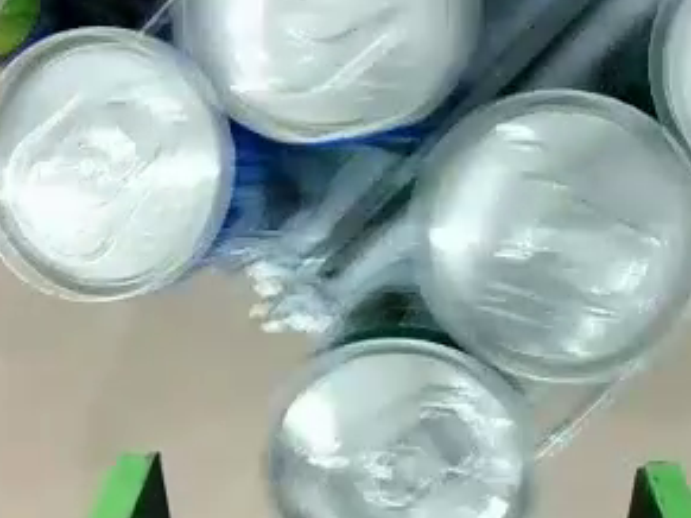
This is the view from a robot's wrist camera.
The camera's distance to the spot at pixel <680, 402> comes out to 29 centimeters.
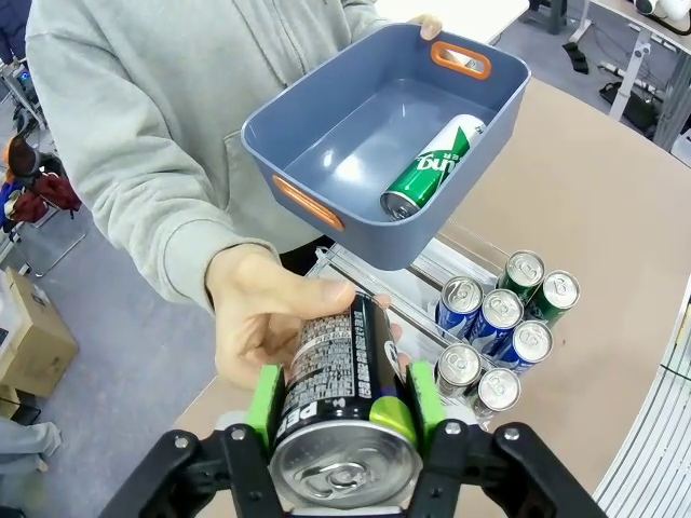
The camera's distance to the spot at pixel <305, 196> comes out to 32 centimeters.
